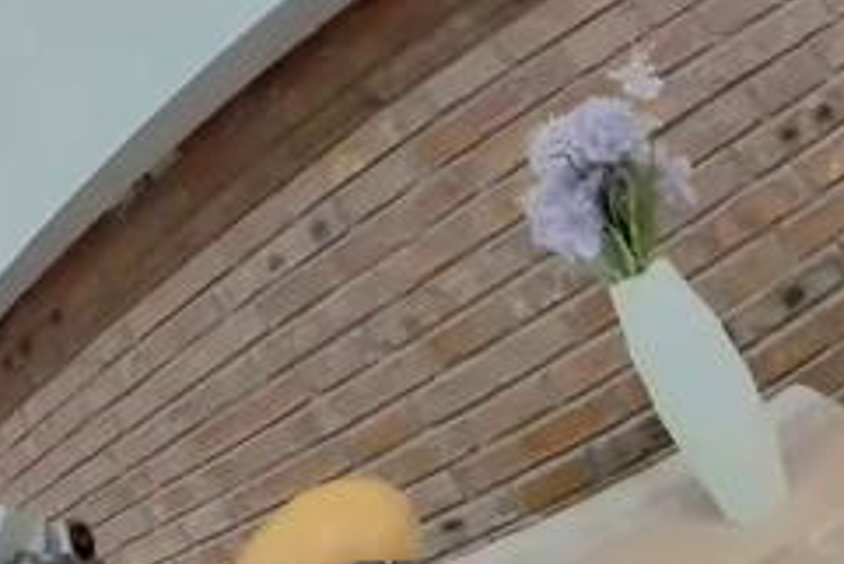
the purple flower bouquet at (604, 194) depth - 13.1 inches.
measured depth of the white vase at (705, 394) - 13.3 inches.
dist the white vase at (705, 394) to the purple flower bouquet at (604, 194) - 6.2 inches.
